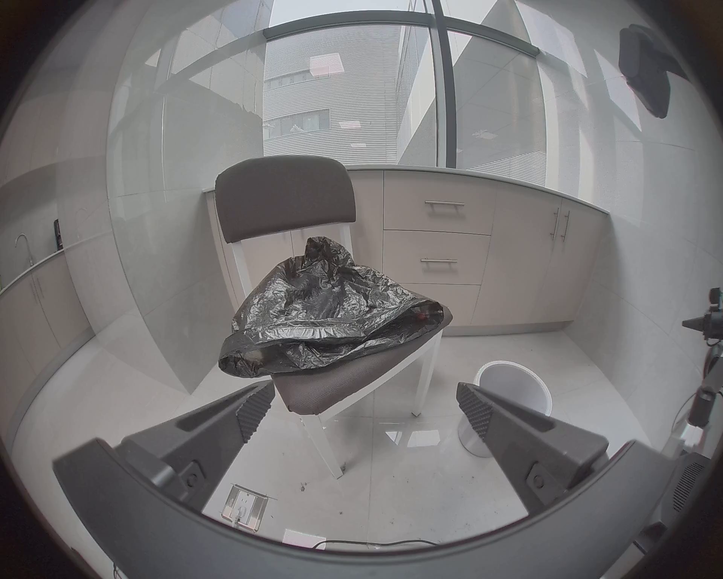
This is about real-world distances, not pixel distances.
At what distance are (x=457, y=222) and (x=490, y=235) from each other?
0.163 meters

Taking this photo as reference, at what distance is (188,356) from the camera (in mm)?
621

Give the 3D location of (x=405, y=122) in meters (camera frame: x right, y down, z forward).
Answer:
(0.255, -0.963, 0.903)

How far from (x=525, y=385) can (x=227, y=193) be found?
3.245 ft

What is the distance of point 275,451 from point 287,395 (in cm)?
48.8

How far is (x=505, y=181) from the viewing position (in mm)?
588

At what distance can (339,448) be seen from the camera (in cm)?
50.2

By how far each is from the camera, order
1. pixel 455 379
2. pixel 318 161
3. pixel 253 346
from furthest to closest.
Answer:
1. pixel 455 379
2. pixel 318 161
3. pixel 253 346

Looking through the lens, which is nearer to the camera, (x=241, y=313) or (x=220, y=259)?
(x=241, y=313)

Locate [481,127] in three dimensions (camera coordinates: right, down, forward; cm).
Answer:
(73.6, -99.1, 86.1)

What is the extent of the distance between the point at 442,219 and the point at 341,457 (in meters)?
0.886

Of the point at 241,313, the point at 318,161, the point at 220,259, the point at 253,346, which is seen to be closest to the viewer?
the point at 253,346

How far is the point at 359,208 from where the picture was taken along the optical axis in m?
0.698

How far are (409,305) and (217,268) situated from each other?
0.942 meters

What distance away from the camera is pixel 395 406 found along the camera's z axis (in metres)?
0.641

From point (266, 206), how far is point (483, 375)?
0.749 meters

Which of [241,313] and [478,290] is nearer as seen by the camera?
[241,313]

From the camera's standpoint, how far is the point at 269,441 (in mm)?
502

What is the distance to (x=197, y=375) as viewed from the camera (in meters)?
0.658

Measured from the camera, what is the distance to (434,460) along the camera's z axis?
0.447 m

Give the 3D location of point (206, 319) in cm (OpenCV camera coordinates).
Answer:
(-71.4, 14.1, 74.9)

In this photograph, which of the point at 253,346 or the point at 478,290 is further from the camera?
the point at 478,290

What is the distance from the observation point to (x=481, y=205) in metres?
0.645
